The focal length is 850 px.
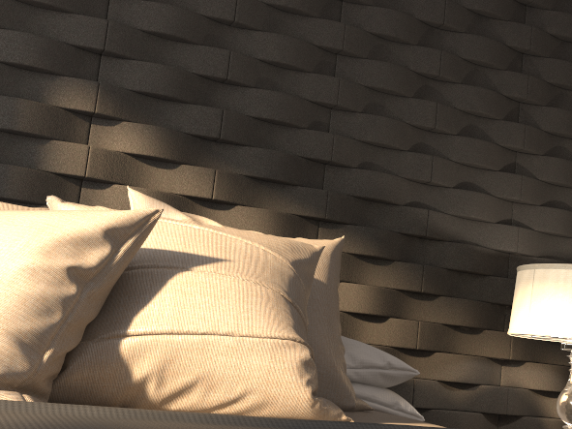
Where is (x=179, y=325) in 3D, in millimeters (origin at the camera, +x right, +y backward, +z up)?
(-195, -1578, -205)

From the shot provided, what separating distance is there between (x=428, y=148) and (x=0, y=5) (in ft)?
4.98

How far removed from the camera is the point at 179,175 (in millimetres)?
2709

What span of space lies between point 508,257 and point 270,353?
5.95ft

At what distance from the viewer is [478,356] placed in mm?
3065

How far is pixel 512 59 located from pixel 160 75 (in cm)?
142

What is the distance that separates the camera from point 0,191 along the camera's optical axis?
248cm

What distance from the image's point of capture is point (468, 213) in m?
3.09

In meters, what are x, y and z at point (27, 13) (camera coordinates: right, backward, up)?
(-0.77, -2.59, 0.61)

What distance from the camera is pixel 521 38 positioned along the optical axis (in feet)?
10.7

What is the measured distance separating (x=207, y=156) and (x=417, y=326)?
3.08ft

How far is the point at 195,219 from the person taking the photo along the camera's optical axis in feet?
7.11

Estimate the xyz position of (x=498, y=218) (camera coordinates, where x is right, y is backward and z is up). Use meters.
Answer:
(0.80, -3.18, -0.01)

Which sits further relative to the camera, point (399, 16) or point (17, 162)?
point (399, 16)

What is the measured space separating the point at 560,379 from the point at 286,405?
6.21 feet

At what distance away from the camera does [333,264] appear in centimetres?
225

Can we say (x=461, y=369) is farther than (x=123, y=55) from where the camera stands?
Yes

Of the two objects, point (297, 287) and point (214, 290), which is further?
point (297, 287)

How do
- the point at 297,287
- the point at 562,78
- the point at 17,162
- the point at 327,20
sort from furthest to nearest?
1. the point at 562,78
2. the point at 327,20
3. the point at 17,162
4. the point at 297,287

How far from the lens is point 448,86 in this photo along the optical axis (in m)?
3.15

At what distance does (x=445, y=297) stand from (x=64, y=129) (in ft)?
4.69

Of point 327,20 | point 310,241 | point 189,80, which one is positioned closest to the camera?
point 310,241

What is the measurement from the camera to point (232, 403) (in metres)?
1.60
